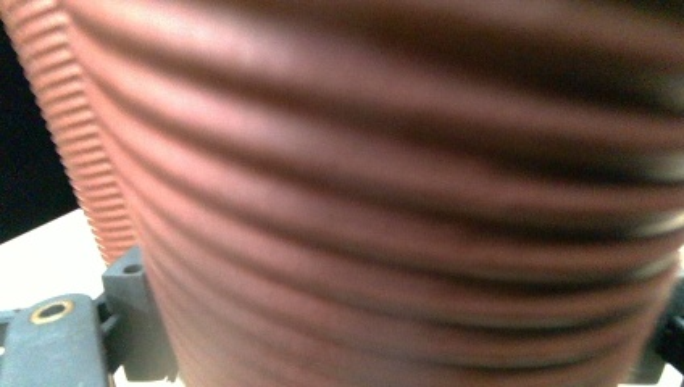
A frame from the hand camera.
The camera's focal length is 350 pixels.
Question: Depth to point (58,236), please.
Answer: ~15.6 inches

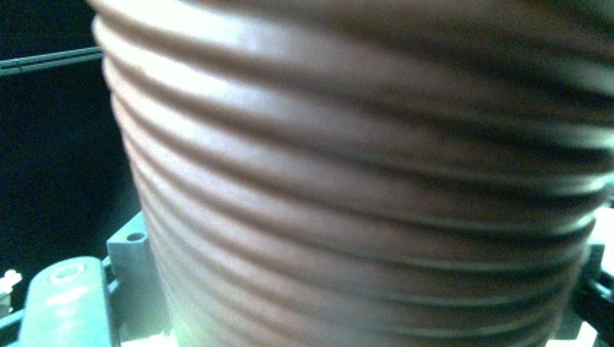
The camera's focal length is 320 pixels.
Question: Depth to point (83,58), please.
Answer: ~40.4 inches

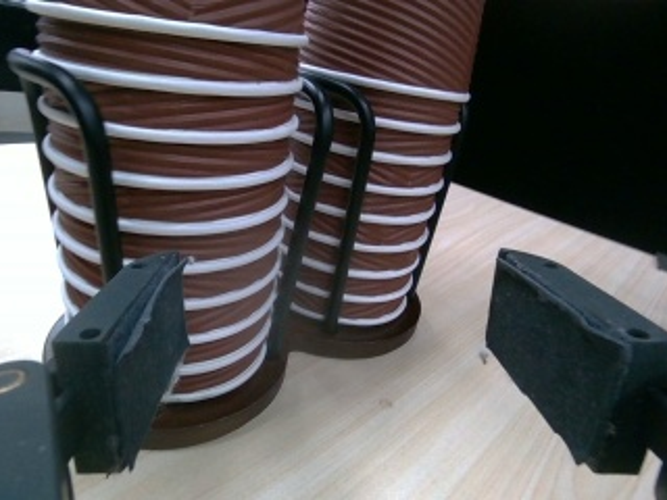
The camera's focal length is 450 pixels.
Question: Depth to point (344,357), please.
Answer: ~9.2 inches

